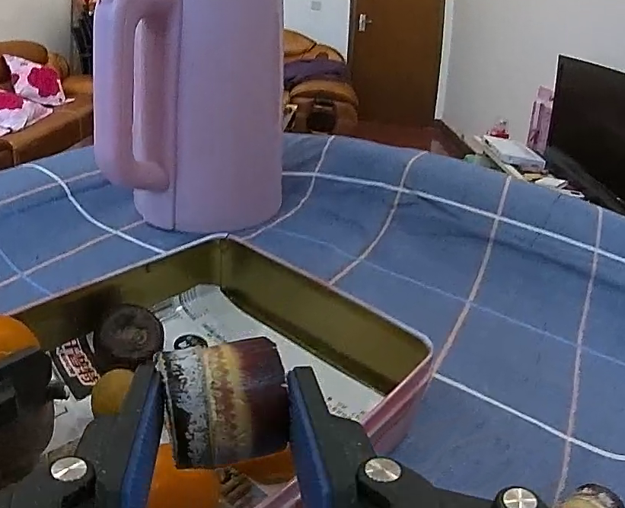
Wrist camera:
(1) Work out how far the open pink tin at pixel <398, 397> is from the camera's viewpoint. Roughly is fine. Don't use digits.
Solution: eighteen centimetres
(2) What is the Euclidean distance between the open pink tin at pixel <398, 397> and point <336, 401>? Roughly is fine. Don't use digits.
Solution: five centimetres
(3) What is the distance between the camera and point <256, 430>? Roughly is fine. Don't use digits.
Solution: eleven centimetres
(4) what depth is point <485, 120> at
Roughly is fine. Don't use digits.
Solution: three hundred seventeen centimetres
